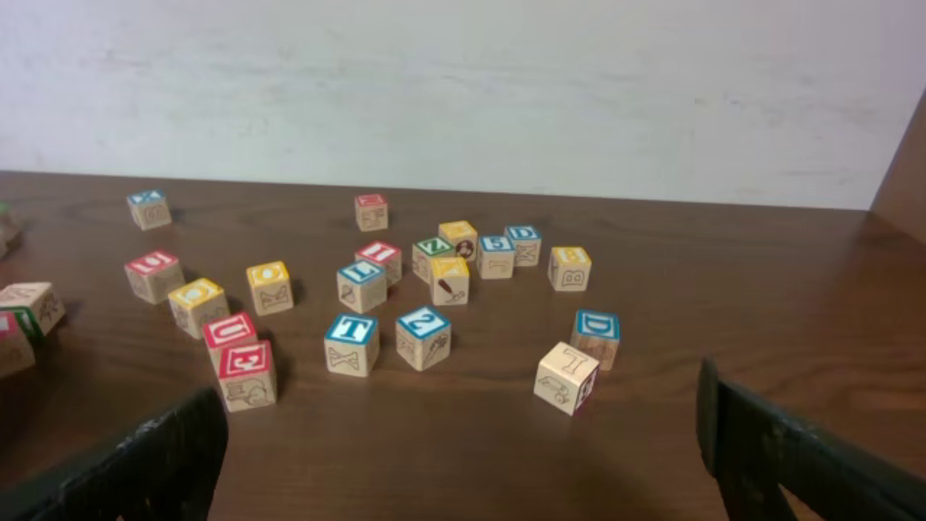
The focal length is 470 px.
How much farther forward along the tool axis is the pale block seen at <352, 339> than the fingertips, in cm? Answer in a sentence.
Answer:
Looking down the gripper's axis, the fingertips are behind the pale block seen at <352, 339> by 19.4 centimeters.
Q: how far are the fingertips from the plain-sided block seen at <155, 272>, in cm? Answer in a sentence.
Answer:
The plain-sided block seen at <155, 272> sits 37.5 centimeters from the gripper's fingertips.
How far off is the pale wooden cube seen at <567, 369> from the hand's fingertips, in cm? Answer in a sentence.
Answer:
The Euclidean distance from the gripper fingertips to the pale wooden cube seen at <567, 369> is 22.5 centimeters.
What's the lateral misalignment of the pale block seen at <352, 339> relative to the jaws, in cm? Answer in a sentence.
Answer:
In the left-right direction, the pale block seen at <352, 339> is displaced from the claw by 7.3 centimeters to the left.
